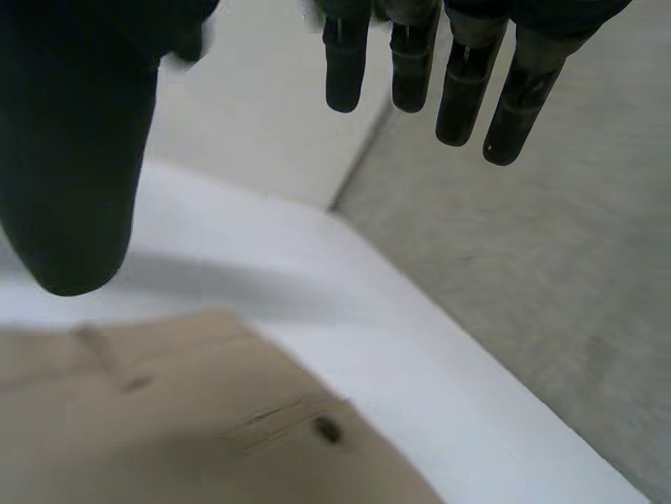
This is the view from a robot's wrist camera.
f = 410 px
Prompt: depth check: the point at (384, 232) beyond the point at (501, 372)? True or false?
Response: True

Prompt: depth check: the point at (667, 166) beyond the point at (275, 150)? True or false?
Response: False

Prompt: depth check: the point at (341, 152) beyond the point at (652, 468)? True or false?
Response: True

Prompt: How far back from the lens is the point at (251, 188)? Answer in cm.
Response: Roughly 82.0 centimeters

